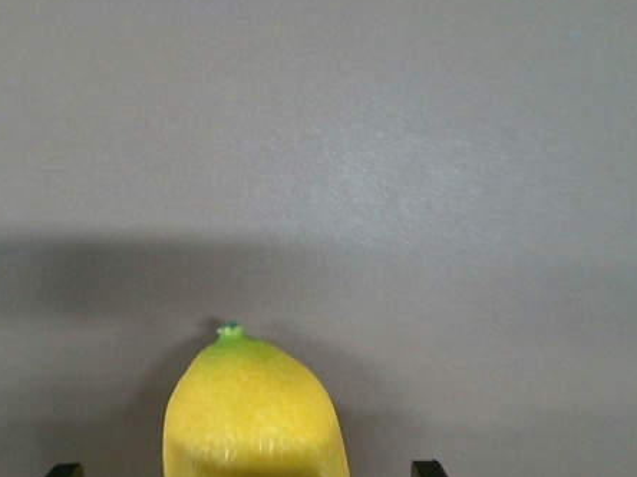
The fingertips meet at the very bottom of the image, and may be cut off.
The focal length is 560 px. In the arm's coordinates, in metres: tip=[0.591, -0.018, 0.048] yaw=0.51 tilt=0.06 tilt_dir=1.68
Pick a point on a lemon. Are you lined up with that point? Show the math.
Lemon: at (251, 449)
Where the gripper would land: (249, 470)
Gap right in the picture ≈ 0.001 m
Gap up in the picture ≈ 0.008 m
Picture right, in the arm's axes = (cos(yaw), sin(yaw)) = (cos(0.51), sin(0.51)) = (0.873, 0.488)
Picture up, in the arm's axes = (-sin(yaw), cos(yaw)) = (-0.488, 0.873)
Move = gap right · picture right + gap up · picture up = 0.001 · (0.873, 0.488) + 0.008 · (-0.488, 0.873) = (-0.003, 0.007) m
New position = tip + move = (0.591, -0.018) + (-0.003, 0.007) = (0.588, -0.011) m
Distance to move = √((-0.003)² + 0.007²) = 0.008 m
Lined up (within 0.02 m)? 0.008 < 0.02, so yes
